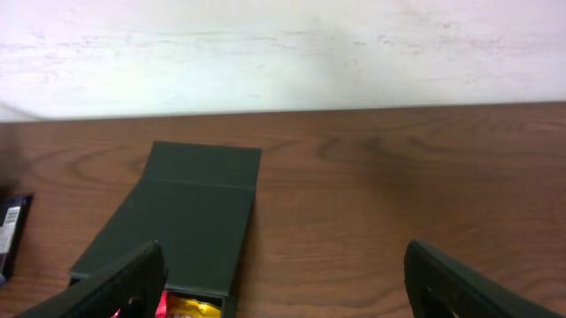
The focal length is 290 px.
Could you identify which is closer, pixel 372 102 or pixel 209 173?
pixel 209 173

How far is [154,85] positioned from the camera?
521 mm

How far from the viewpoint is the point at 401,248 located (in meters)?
0.43

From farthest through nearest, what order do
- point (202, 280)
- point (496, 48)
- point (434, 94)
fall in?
1. point (434, 94)
2. point (496, 48)
3. point (202, 280)

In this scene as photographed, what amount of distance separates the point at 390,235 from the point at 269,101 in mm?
319

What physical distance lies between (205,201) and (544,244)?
51.4 cm

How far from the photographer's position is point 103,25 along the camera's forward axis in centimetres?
42.5

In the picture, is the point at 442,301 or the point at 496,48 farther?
the point at 496,48

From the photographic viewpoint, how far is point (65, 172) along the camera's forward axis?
1.658ft

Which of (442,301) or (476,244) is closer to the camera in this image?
(442,301)

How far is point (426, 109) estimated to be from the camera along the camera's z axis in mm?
548

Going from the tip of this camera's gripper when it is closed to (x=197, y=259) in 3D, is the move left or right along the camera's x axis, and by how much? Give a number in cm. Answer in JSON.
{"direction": "left", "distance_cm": 10.6}

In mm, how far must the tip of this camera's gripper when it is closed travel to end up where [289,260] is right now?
350

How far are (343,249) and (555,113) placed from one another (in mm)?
489

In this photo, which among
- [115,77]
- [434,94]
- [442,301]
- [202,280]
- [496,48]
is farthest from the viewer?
[434,94]

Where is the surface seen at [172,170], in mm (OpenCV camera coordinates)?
(-189, 24, 500)

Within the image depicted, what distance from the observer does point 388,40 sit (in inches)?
17.46

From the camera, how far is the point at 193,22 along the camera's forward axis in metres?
0.42

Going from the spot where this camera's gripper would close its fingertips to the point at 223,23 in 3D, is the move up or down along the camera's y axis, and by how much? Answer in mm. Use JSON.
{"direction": "up", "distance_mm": 233}

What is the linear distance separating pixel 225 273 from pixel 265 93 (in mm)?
324

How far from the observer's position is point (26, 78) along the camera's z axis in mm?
508

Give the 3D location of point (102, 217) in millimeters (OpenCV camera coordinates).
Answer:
(-290, 99, 464)

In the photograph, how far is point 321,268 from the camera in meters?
0.42

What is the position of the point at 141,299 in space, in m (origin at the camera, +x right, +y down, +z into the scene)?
(-0.041, 0.042, 0.084)

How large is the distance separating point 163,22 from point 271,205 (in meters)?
0.32

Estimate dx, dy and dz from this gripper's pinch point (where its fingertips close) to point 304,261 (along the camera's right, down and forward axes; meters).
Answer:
(0.036, 0.120, 0.328)

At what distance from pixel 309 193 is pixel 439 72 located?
31.0cm
